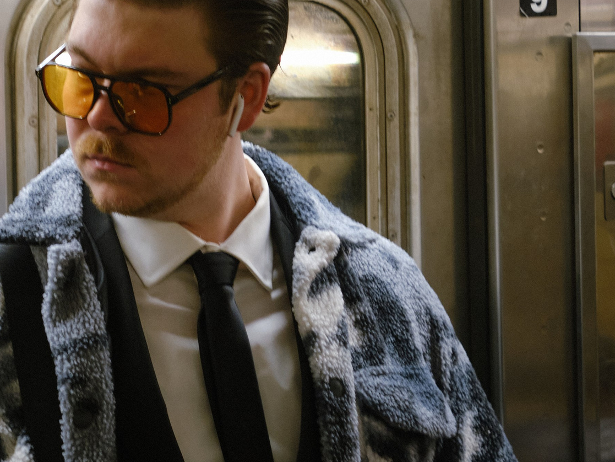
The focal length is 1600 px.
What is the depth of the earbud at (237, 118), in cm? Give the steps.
Edges: (242, 94), (232, 137)
Actual size ≈ 3.8 cm
Size in pixels = √((242 - 232)² + (137 - 94)²) = 44 px
Depth = focal length × actual size / size in pixels = 1600 × 3.8 / 44 = 138.2 cm
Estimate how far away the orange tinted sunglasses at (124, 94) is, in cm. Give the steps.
Edges: (37, 66), (202, 88)
Actual size ≈ 14.4 cm
Size in pixels = √((202 - 37)² + (88 - 66)²) = 166 px
Depth = focal length × actual size / size in pixels = 1600 × 14.4 / 166 = 138.8 cm
